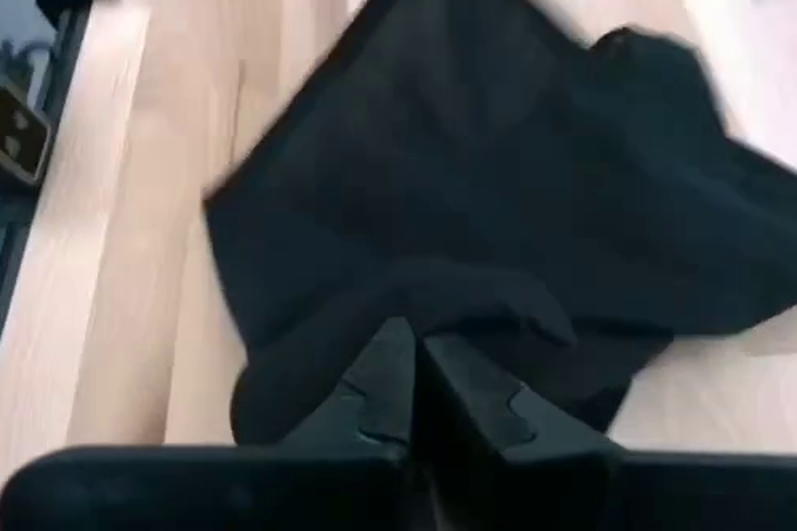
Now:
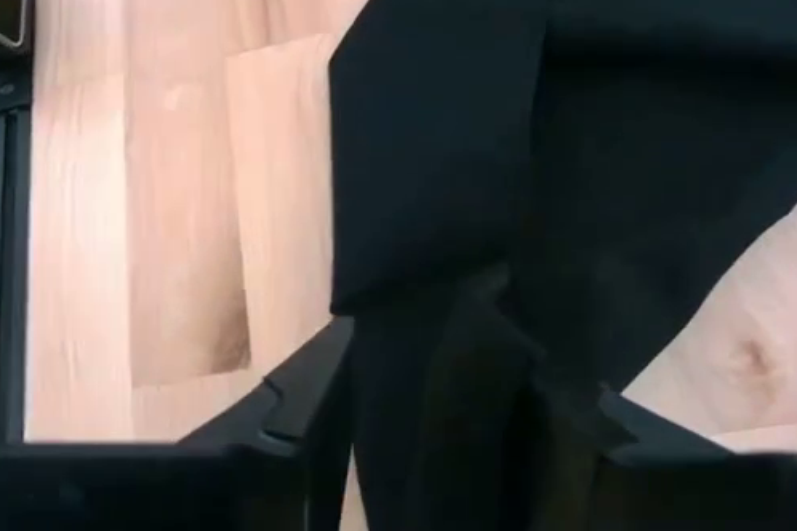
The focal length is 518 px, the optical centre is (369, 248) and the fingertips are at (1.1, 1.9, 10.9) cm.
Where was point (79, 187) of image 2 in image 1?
[54, 295]
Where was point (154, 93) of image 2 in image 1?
[130, 232]
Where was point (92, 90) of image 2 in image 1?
[82, 221]
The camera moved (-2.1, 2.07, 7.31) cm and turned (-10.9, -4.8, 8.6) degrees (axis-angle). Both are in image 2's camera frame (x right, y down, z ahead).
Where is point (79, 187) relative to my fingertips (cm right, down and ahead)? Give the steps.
In image 1: (54, 295)
Lens distortion: small
With the camera's turn undone = (54, 295) rotated by (10.9, 4.8, -8.6) degrees = (115, 238)
Disparity in y = 238 - 187 = 51 px
Pixels from centre = 238 - 248 = -10 px
Depth = (focal length · move down - pixels from centre · move ahead) / disparity = (518 · 2.07 - (-10) · 7.31) / 51 = (1072.26 - (-73.1)) / 51 = 1145.36 / 51 = 22.5 cm
Right of the camera ≈ -12.8 cm
Down from the camera ≈ -2.7 cm
From the fingertips = (right, down, depth) - fingertips = (-12.8, -2.7, 22.5) - (1.1, 1.9, 10.9) = (-13.9, -4.6, 11.6) cm
Is that point where the fingertips would close? no
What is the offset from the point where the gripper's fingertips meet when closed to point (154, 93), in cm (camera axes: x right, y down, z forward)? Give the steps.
In image 1: (130, 232)
Lens distortion: small
With the camera's turn undone = (130, 232) rotated by (10.9, 4.8, -8.6) degrees = (170, 167)
Disparity in y = 167 - 93 = 74 px
Pixels from centre = 167 - 248 = -81 px
Depth = (focal length · move down - pixels from centre · move ahead) / disparity = (518 · 2.07 - (-81) · 7.31) / 74 = (1072.26 - (-592.11)) / 74 = 1664.37 / 74 = 22.5 cm
Right of the camera = (x - centre x) · depth / focal length = (154 - 369) · 22.5 / 518 = -9.3 cm
Down from the camera = (y - centre y) · depth / focal length = (93 - 248) · 22.5 / 518 = -6.7 cm
From the fingertips = (right, down, depth) - fingertips = (-9.3, -6.7, 22.5) - (1.1, 1.9, 10.9) = (-10.4, -8.6, 11.6) cm
Is that point where the fingertips would close? no
